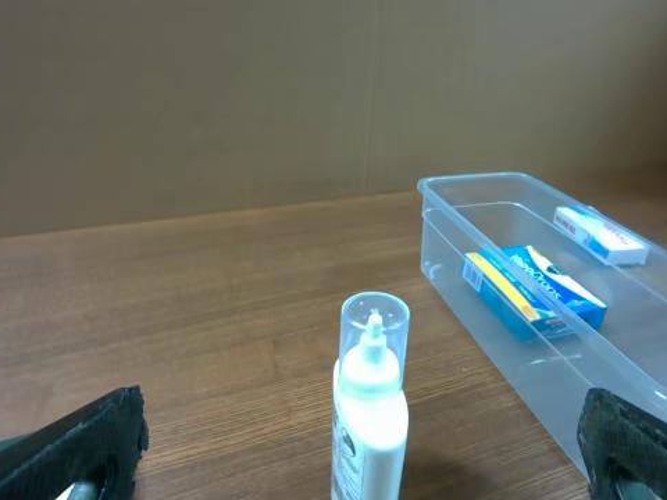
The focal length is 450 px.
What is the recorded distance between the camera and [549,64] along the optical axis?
0.646 metres

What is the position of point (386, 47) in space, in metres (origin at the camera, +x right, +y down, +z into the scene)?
(0.069, -0.257, 0.570)

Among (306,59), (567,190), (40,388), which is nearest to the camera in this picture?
(40,388)

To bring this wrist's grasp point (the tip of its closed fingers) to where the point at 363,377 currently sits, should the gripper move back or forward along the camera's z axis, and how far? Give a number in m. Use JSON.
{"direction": "forward", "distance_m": 0.088}

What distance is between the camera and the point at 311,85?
1.858 feet

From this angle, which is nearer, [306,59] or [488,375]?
[488,375]

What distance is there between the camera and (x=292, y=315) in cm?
41.8

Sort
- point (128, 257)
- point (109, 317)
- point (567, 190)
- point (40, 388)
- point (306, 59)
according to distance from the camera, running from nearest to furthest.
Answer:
point (40, 388)
point (109, 317)
point (128, 257)
point (306, 59)
point (567, 190)

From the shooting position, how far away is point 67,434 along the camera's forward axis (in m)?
0.075

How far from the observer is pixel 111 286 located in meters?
0.462

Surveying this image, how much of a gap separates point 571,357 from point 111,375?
0.330 metres

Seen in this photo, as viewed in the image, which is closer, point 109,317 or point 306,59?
point 109,317

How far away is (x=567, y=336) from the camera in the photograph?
268mm

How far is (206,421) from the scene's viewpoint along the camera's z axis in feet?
1.036

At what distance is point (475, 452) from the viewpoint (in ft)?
0.944

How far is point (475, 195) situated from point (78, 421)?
1.427 ft

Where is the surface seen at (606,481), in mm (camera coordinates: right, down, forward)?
(52, 44, 81)

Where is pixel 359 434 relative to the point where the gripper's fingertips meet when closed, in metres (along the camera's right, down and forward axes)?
(0.005, 0.042, 0.089)

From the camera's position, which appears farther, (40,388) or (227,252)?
(227,252)

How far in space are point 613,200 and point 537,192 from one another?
0.957 feet

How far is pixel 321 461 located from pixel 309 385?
67mm

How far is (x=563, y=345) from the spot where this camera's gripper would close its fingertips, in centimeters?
22.7

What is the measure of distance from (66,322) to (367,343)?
1.117 feet

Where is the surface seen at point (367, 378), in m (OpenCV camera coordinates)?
(0.014, 0.052, 0.183)

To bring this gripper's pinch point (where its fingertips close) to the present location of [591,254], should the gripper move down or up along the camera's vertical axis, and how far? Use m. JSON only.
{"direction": "up", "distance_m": 0.030}

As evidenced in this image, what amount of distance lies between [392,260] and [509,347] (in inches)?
7.55

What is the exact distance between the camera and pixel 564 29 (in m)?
0.625
